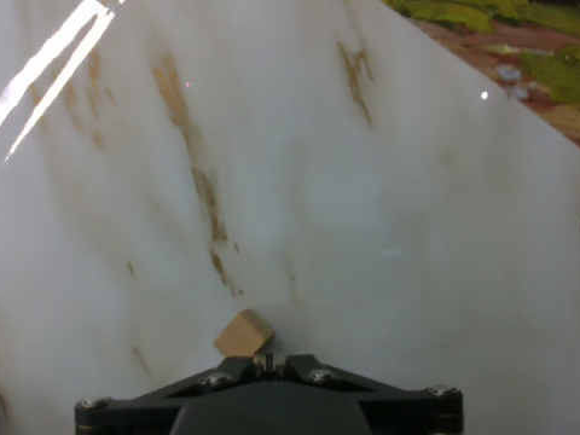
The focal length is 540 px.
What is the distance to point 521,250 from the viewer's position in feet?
0.849

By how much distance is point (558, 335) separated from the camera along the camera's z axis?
25.6 cm

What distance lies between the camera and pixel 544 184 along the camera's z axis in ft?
0.846

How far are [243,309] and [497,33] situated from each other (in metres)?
0.183

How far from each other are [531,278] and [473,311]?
0.030 m

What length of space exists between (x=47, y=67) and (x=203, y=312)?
0.520ft

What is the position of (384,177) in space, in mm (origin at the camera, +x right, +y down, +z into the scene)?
(47, -20, 269)

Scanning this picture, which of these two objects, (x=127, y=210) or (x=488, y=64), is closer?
(x=488, y=64)

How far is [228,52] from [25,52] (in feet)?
0.378

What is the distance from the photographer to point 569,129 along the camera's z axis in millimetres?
257

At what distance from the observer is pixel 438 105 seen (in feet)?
0.872

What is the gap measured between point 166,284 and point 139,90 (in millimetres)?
104

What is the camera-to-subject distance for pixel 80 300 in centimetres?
29.1

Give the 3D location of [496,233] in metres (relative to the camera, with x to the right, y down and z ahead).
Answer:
(0.097, 0.008, 0.261)

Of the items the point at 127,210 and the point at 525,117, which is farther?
the point at 127,210

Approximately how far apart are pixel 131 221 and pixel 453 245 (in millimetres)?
165

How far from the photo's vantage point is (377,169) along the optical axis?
0.269 metres

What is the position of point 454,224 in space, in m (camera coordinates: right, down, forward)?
(0.079, 0.003, 0.263)

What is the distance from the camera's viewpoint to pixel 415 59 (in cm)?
26.8

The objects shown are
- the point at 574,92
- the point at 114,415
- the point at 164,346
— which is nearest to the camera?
the point at 114,415

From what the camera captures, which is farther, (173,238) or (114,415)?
(173,238)

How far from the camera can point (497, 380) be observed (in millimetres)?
259

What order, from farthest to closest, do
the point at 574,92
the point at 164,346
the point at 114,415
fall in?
the point at 164,346, the point at 574,92, the point at 114,415
